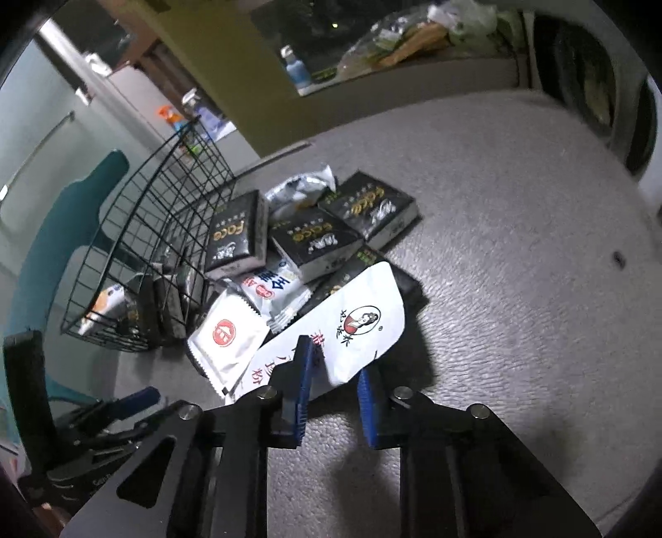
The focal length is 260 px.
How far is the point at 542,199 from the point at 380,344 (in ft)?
0.52

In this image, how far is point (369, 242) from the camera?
15.2cm

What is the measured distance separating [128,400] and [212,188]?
0.30m

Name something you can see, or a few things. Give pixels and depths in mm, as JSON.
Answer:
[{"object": "long white sachet", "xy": [363, 327], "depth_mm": 112}, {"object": "red seal", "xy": [225, 335], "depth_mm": 167}, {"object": "blue-lettered white sachet", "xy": [275, 290], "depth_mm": 153}]

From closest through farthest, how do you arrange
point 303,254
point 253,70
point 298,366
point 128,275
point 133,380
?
point 298,366 → point 303,254 → point 133,380 → point 253,70 → point 128,275

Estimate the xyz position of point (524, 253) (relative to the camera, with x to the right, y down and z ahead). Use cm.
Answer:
(11.8, -1.5, 12.2)

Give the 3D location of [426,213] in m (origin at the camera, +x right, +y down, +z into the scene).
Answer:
(0.067, -0.044, 0.164)

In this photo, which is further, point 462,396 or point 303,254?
point 303,254

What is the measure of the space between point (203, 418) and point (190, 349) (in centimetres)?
13.9

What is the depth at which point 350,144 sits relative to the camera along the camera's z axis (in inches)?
9.51

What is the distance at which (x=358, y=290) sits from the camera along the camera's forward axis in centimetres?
12.6

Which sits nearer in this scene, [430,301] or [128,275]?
[430,301]

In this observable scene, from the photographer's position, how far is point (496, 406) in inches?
3.72

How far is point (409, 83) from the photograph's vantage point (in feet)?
1.76

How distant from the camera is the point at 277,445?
65 mm

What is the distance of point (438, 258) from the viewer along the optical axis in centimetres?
14.6

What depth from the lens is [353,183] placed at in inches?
6.98

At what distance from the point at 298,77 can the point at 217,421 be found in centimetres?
87.0
